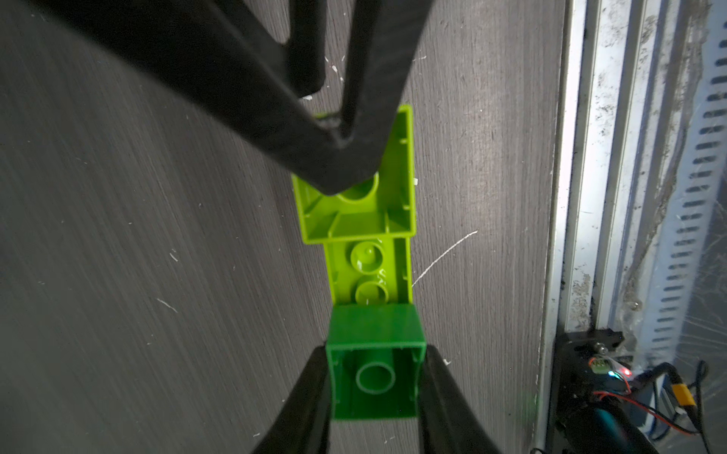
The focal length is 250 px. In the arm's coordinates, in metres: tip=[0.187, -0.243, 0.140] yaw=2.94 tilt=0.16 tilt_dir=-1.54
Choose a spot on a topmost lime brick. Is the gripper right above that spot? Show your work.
Topmost lime brick: pixel (379, 212)
Where the gripper would land: (375, 230)
Gap right in the image: about 0.004 m
Gap up in the image: about 0.052 m
Image right, in the arm's axes = (cos(yaw), sin(yaw)) = (cos(2.94), sin(2.94)) = (-0.980, 0.200)
Image up, in the arm's axes = (-sin(yaw), cos(yaw)) = (-0.200, -0.980)
Move = gap right * image right + gap up * image up = 0.004 * (-0.980, 0.200) + 0.052 * (-0.200, -0.980) = (-0.014, -0.050) m
Target = tip + move = (0.187, -0.243) + (-0.014, -0.050) = (0.173, -0.293) m
Distance to move = sqrt((-0.014)^2 + (-0.050)^2) = 0.052 m
Lined up (within 0.02 m)? 0.052 >= 0.02, so no
